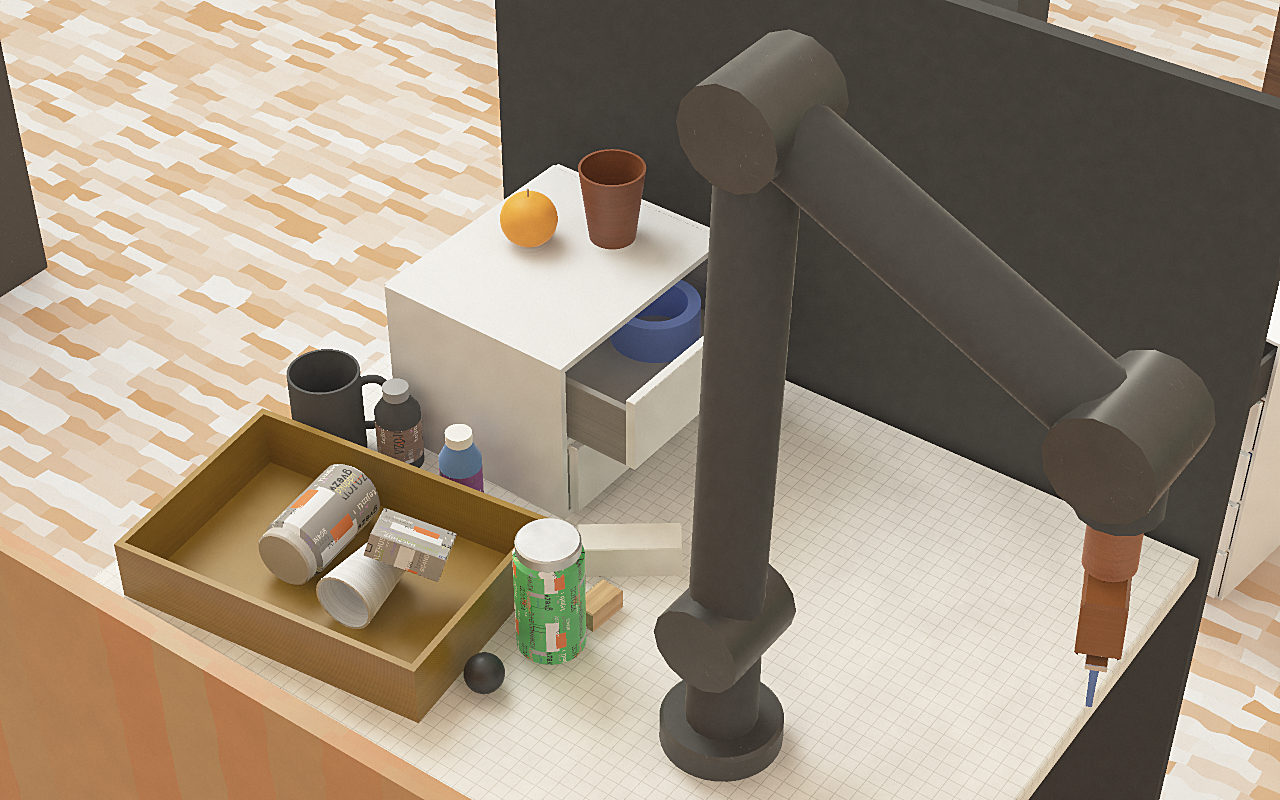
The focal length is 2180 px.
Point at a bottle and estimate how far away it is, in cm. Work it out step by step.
Location: (399, 424)
Endpoints: (394, 378), (401, 460)
Size in pixels = sqrt((401 - 394)^2 + (460 - 378)^2) = 82 px
Real size ≈ 9.7 cm
Distance from the camera = focal length * real size / size in pixels = 2180 * 9.7 / 82 = 257.9 cm
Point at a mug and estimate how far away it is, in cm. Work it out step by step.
Location: (330, 394)
Endpoints: (286, 373), (362, 402)
Size in pixels = sqrt((362 - 286)^2 + (402 - 373)^2) = 81 px
Real size ≈ 9.8 cm
Distance from the camera = focal length * real size / size in pixels = 2180 * 9.8 / 81 = 263.8 cm
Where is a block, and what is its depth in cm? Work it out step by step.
Location: (632, 549)
Endpoints: (630, 524), (631, 575)
Size in pixels = sqrt((631 - 630)^2 + (575 - 524)^2) = 51 px
Real size ≈ 5.5 cm
Distance from the camera = focal length * real size / size in pixels = 2180 * 5.5 / 51 = 235.1 cm
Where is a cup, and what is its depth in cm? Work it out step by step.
Location: (612, 196)
Endpoints: (612, 149), (612, 248)
Size in pixels = 248 - 149 = 99 px
Real size ≈ 11.3 cm
Distance from the camera = focal length * real size / size in pixels = 2180 * 11.3 / 99 = 248.8 cm
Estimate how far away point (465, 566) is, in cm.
237.9
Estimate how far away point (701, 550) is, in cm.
199.7
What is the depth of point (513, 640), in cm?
229.6
